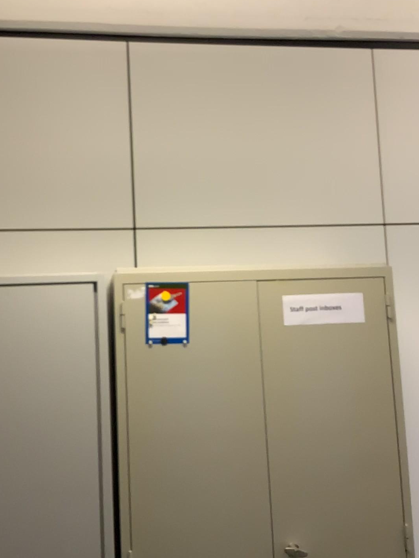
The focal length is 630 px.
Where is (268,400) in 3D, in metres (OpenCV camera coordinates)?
(0.20, 0.42, 2.17)

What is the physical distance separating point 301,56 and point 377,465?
1.79 metres

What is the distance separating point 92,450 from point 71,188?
1124 mm

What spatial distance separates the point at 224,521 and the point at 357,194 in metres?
1.53

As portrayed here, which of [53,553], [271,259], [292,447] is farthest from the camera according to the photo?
[271,259]

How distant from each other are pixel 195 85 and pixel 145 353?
1.29 meters

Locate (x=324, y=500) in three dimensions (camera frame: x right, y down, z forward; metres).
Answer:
(0.39, 0.75, 2.17)

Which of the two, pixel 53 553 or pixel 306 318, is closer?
pixel 53 553

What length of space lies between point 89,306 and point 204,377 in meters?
0.45

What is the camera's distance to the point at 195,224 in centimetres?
270

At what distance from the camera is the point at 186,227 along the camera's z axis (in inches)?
106

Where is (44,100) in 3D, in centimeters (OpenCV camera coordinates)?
(-69, -75, 264)

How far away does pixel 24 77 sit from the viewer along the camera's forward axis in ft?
8.63

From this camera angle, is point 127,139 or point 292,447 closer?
point 292,447

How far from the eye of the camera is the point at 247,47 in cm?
282

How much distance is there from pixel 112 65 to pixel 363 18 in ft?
3.87

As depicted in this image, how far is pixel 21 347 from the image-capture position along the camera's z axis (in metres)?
2.01

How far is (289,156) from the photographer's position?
2814mm

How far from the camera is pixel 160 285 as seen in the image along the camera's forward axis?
2145 millimetres

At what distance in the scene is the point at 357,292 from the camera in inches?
89.2

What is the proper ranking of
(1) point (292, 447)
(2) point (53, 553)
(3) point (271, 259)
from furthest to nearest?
(3) point (271, 259)
(1) point (292, 447)
(2) point (53, 553)

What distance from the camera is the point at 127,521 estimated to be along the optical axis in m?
2.03
